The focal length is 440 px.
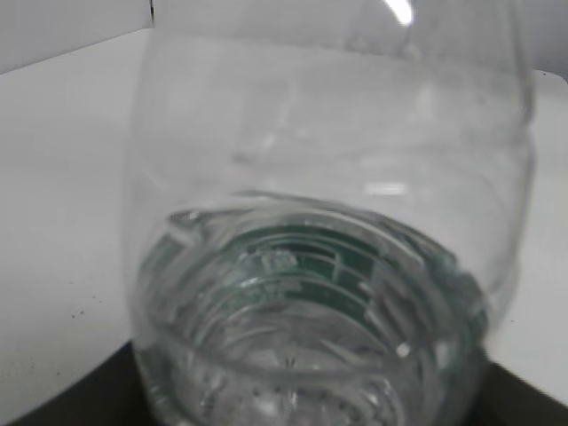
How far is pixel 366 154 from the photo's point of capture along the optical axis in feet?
1.084

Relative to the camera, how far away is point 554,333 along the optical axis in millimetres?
196

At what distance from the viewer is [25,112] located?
0.357 metres

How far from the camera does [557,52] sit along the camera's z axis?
1.673ft

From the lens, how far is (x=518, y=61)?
500 mm

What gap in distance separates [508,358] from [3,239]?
24.3 cm

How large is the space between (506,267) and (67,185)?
0.846 feet

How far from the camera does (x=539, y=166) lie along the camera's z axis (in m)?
0.332

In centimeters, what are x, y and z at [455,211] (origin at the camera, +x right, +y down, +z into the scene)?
(10.8, 0.8, 27.7)

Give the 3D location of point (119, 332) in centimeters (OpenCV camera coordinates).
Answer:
(-6.8, 5.5, 18.0)

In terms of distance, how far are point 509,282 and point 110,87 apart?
0.372 metres

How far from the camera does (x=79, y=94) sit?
39.8 centimetres

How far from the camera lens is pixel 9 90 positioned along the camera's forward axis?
0.394 meters

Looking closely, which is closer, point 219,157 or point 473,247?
point 473,247

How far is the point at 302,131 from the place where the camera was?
351 mm

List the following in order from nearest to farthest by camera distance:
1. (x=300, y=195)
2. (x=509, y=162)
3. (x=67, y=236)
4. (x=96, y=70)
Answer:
(x=67, y=236)
(x=300, y=195)
(x=509, y=162)
(x=96, y=70)

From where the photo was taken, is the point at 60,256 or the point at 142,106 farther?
the point at 142,106

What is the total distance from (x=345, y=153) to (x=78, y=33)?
390mm

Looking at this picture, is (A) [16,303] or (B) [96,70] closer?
(A) [16,303]

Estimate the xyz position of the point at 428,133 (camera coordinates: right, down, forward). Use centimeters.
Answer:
(12.0, -5.4, 36.4)

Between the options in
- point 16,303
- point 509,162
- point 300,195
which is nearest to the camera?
point 16,303

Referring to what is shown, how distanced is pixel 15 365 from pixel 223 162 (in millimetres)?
177

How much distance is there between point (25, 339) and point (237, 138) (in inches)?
8.01
